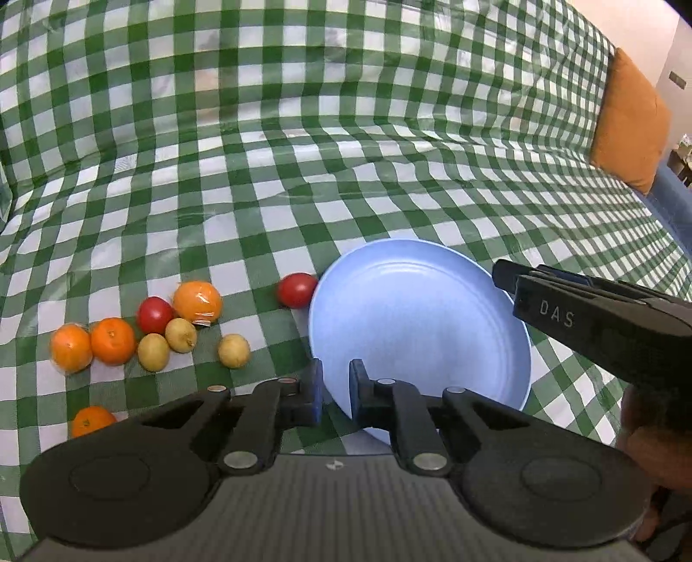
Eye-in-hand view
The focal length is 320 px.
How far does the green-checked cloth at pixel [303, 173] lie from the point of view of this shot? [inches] That's 14.7 in.
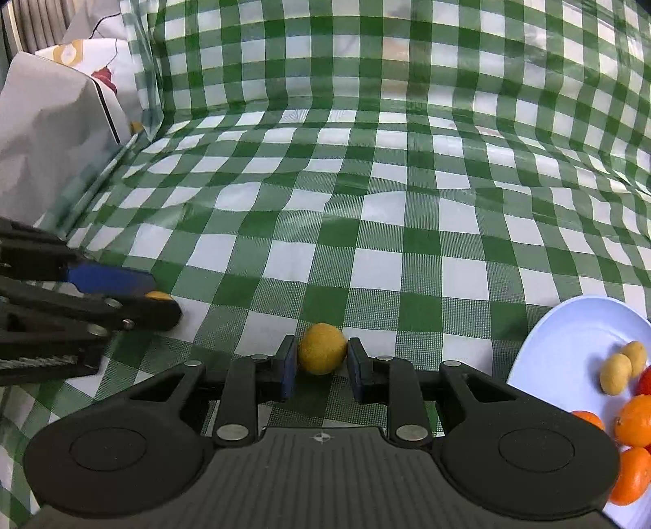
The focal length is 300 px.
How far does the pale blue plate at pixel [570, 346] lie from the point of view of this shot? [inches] That's 5.6 in.
